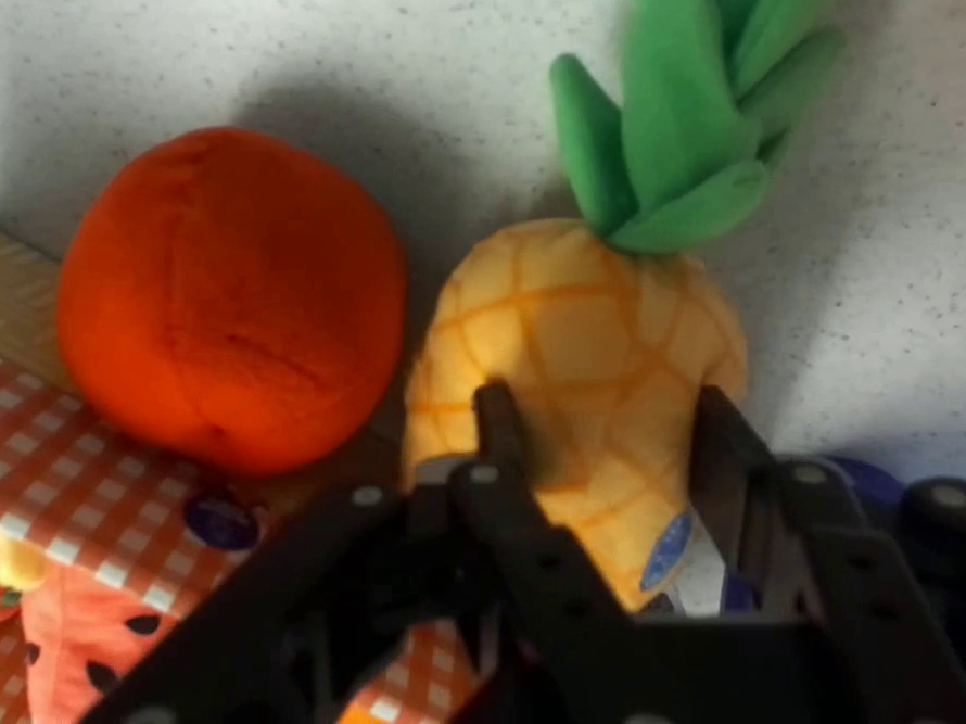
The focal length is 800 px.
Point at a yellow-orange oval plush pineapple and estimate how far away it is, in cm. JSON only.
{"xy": [577, 321], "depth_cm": 15.8}
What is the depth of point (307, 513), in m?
0.12
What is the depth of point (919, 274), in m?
0.20
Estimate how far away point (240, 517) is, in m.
0.19
